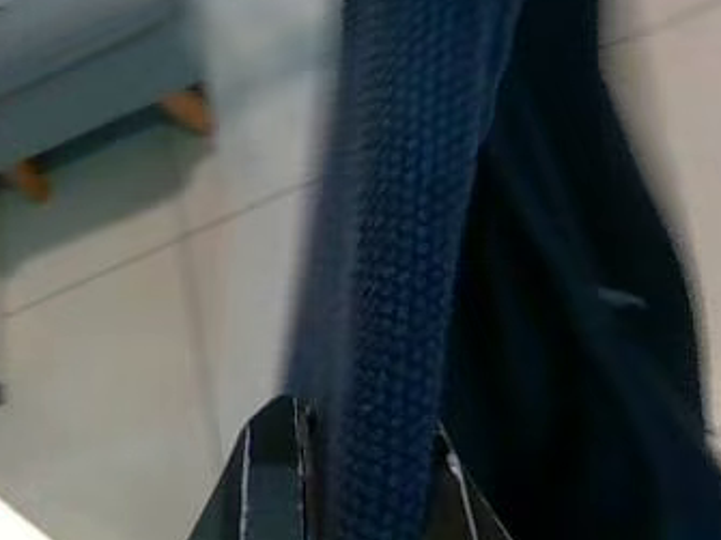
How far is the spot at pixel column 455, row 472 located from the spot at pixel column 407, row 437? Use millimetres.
10
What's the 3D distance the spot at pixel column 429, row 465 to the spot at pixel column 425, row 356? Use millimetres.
10
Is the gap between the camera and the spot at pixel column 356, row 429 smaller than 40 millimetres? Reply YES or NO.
NO.
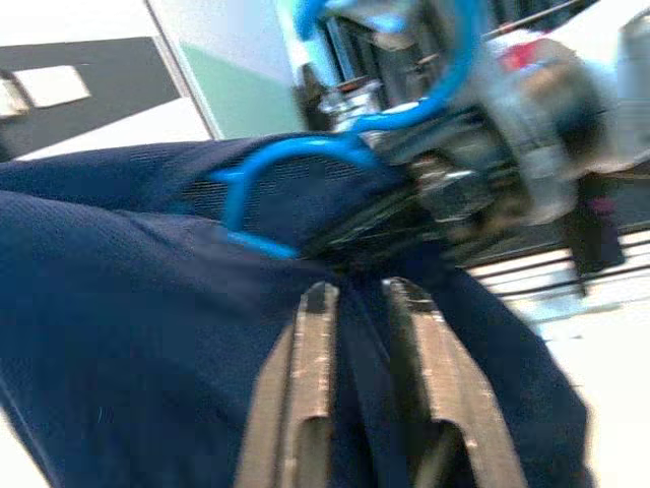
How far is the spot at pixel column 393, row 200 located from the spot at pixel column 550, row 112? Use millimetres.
67
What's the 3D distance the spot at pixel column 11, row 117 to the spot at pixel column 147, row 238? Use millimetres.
938
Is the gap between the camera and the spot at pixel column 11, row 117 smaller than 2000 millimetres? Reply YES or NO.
YES.
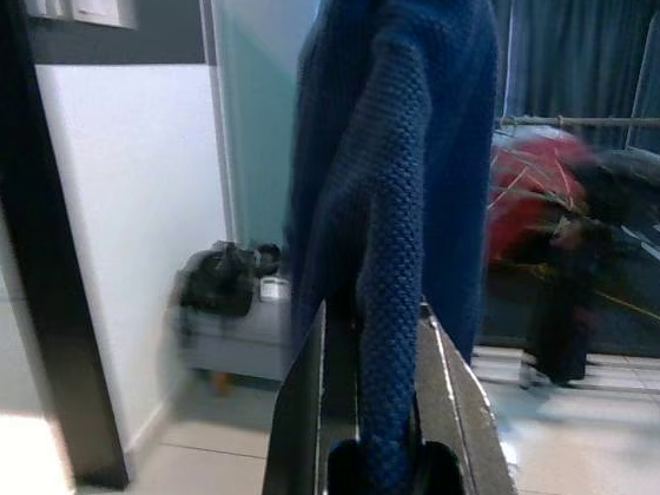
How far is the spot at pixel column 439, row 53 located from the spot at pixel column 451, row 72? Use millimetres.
6
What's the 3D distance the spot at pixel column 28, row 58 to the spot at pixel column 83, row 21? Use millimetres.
136
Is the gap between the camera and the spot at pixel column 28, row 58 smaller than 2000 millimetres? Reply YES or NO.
YES.
